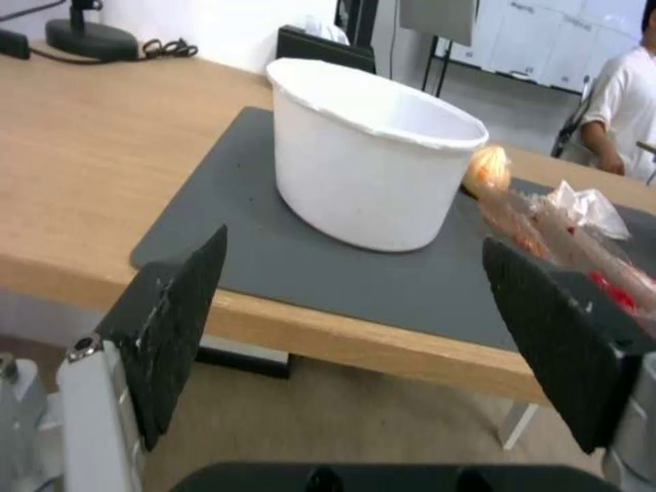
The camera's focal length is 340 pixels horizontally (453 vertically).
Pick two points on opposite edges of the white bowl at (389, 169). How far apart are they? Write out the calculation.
True size ≈ 18.1 cm
Edges: (274, 126), (454, 193)
Size in pixels = sqrt((454 - 274)^2 + (193 - 126)^2) = 192 px
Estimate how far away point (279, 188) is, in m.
0.35
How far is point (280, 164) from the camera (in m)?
0.34
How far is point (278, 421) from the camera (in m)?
1.07
